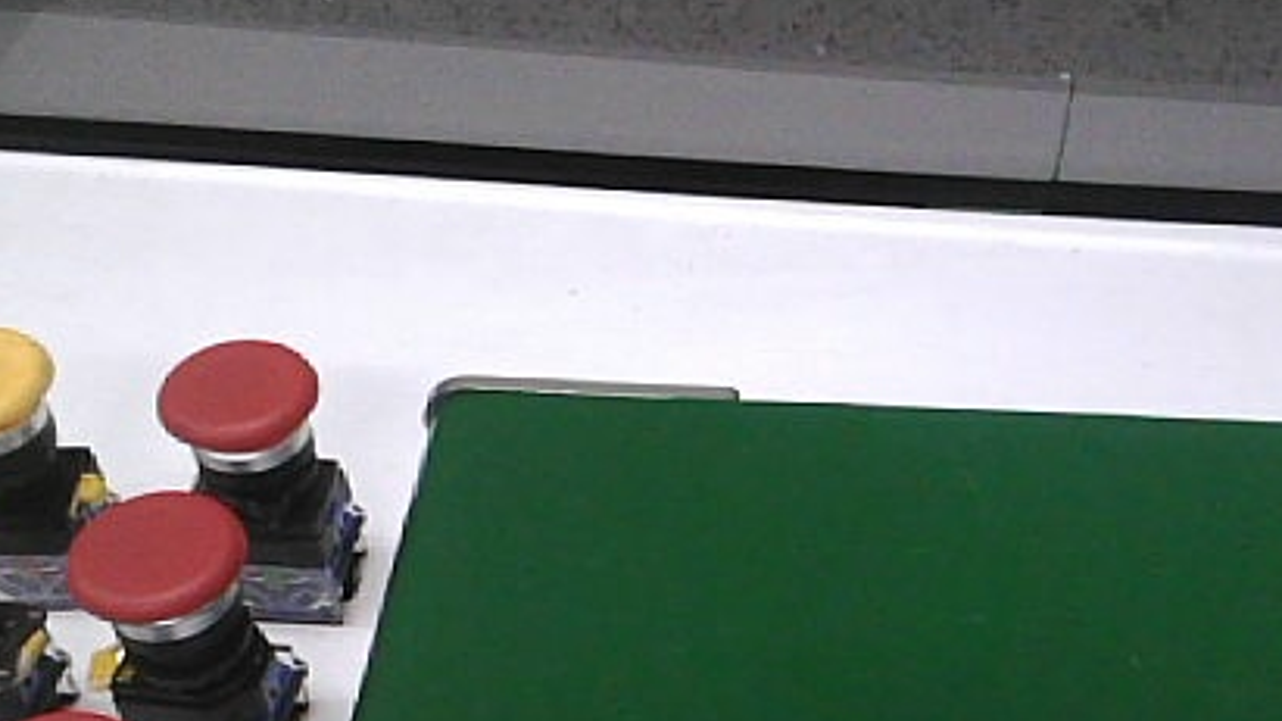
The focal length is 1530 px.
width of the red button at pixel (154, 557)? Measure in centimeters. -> 3.7 cm
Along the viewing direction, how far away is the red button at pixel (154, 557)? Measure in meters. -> 0.339 m
